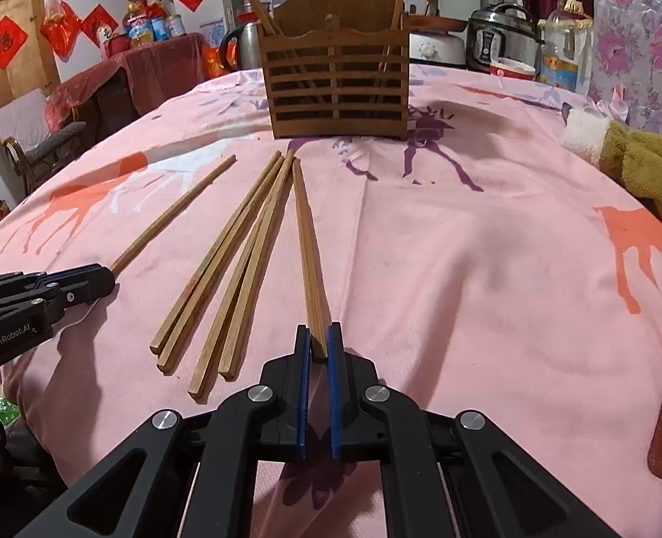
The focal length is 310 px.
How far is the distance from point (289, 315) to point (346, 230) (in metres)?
0.068

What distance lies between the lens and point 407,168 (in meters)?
0.238

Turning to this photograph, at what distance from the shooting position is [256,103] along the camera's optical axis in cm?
42.2

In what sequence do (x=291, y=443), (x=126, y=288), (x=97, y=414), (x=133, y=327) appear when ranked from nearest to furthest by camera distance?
(x=291, y=443), (x=97, y=414), (x=133, y=327), (x=126, y=288)

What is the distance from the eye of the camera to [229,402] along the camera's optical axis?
74mm

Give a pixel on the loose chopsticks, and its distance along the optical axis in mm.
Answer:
(240, 266), 169 mm

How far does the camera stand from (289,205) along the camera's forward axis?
21.1 centimetres

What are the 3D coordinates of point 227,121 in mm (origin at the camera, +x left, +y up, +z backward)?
(136, 195, -357)

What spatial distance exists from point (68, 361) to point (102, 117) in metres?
2.389

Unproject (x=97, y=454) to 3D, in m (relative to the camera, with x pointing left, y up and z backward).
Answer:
(0.101, -0.084, -0.086)

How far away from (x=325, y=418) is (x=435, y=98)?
44.3 centimetres

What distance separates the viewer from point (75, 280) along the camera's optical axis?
0.137 m

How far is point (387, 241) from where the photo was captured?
0.575 feet

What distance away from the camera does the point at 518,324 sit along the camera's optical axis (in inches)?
4.99

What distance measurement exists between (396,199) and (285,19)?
244 millimetres

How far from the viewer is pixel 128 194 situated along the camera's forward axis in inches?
10.05

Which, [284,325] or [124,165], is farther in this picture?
[124,165]

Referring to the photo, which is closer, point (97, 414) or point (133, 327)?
point (97, 414)
